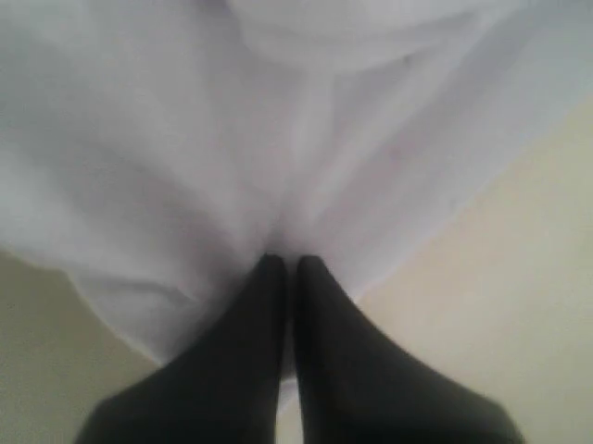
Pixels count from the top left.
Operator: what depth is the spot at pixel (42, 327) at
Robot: 10.3 centimeters
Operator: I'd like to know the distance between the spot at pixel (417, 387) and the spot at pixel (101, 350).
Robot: 7.9 centimeters
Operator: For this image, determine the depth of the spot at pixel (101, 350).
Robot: 11.0 centimeters
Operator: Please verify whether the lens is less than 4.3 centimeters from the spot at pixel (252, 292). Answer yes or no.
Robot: no
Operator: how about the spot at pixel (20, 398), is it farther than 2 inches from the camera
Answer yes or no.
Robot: yes
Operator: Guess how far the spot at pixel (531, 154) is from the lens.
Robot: 16.0 centimeters
